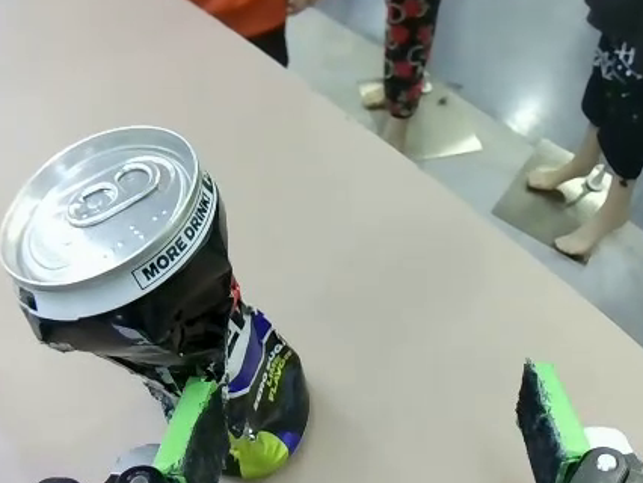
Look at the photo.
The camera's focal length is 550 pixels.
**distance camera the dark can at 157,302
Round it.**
Relative to the camera, the dark can at 157,302 sits at a depth of 0.11m.

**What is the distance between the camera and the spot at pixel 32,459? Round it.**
The spot at pixel 32,459 is at a depth of 0.21m.

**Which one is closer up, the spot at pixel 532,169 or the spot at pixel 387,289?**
Out of the spot at pixel 532,169 and the spot at pixel 387,289, closest to the camera is the spot at pixel 387,289.

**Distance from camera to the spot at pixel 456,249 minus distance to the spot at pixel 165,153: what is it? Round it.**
Measured from the camera, the spot at pixel 456,249 sits behind the spot at pixel 165,153 by 0.15m.

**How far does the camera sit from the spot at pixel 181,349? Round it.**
From where the picture was taken, the spot at pixel 181,349 is about 0.12m away.

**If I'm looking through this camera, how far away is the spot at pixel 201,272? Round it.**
The depth of the spot at pixel 201,272 is 0.12m.

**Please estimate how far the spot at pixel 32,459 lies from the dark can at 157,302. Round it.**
In the real scene, the spot at pixel 32,459 and the dark can at 157,302 are separated by 0.16m, point to point.

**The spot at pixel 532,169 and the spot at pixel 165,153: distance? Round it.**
A string stretched from the spot at pixel 532,169 to the spot at pixel 165,153 would measure 1.61m.

